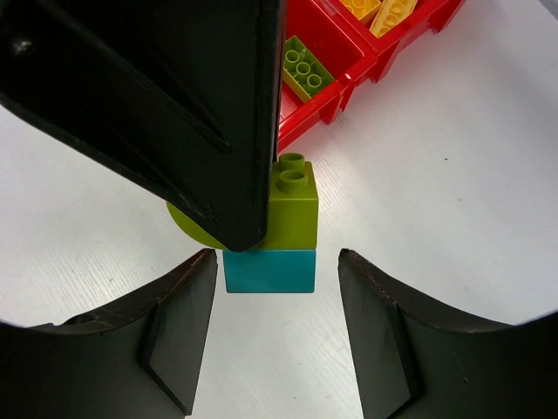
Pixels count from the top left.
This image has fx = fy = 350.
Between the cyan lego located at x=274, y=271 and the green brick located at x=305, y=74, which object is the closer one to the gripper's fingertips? The cyan lego
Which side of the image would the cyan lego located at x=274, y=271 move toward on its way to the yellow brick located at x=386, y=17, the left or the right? Right
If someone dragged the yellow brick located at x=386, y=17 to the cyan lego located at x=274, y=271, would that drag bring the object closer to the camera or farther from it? Closer
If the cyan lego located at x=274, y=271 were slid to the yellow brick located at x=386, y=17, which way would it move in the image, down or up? Up
